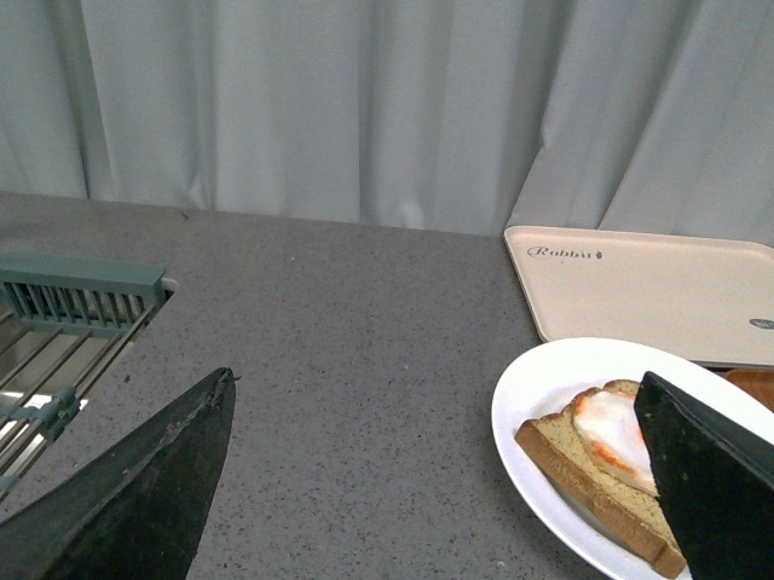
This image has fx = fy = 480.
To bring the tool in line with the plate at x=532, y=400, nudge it right.
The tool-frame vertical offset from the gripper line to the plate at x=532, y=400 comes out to 197 millimeters down.
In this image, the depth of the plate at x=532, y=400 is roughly 385 millimeters.
